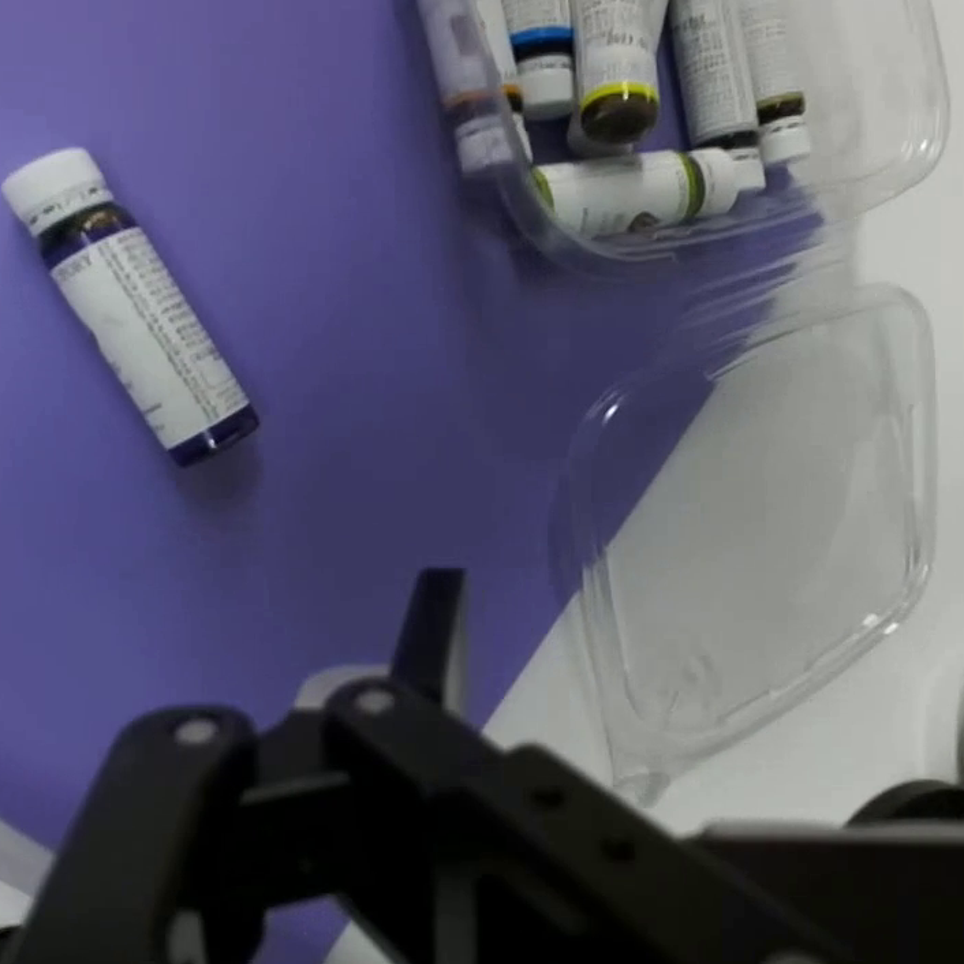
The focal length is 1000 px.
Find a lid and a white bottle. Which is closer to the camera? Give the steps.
Lid: at (744, 530), depth ≈ 37.1 cm
White bottle: at (641, 193), depth ≈ 31.5 cm
Compare the depths: 31.5 < 37.1
Closer to the camera: white bottle
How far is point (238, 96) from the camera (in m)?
0.275
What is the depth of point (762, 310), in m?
0.380
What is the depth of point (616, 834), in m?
0.087
